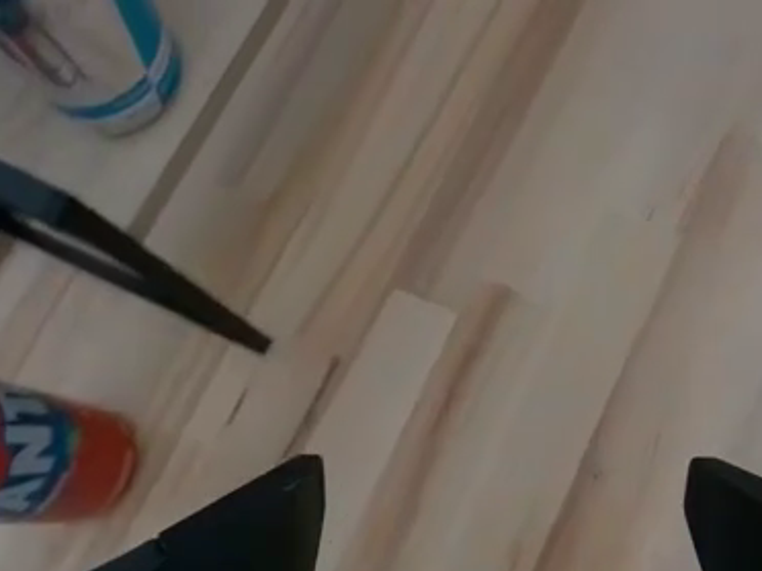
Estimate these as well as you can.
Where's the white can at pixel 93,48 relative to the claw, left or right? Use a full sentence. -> From the hand's current position, the white can at pixel 93,48 is to the left.
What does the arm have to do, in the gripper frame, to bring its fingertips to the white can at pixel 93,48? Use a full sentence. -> In the end effector's own frame, reaching the white can at pixel 93,48 takes a move of 12.4 cm left, 8.2 cm up and 13.5 cm forward.
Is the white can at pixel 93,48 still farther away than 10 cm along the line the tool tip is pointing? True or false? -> true
